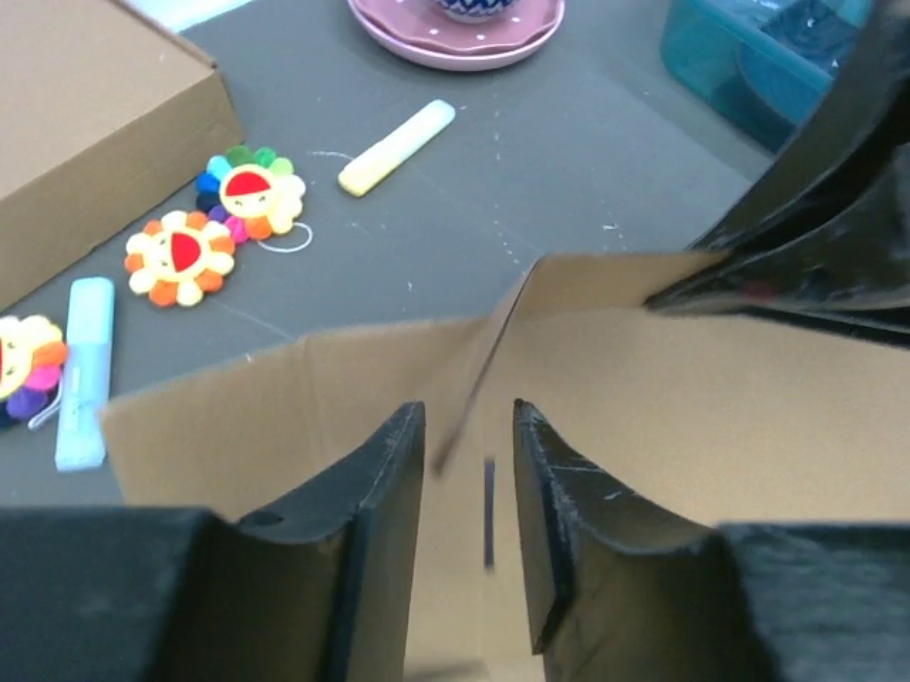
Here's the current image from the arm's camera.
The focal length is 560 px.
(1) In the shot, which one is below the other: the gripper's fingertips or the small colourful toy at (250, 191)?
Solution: The gripper's fingertips.
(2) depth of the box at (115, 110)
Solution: Approximately 347 mm.
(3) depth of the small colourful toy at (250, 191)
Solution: Approximately 380 mm.
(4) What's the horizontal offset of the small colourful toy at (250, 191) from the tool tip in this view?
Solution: Left by 149 mm.
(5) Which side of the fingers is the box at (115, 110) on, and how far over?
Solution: Left by 222 mm.
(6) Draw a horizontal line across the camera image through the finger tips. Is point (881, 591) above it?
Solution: No.
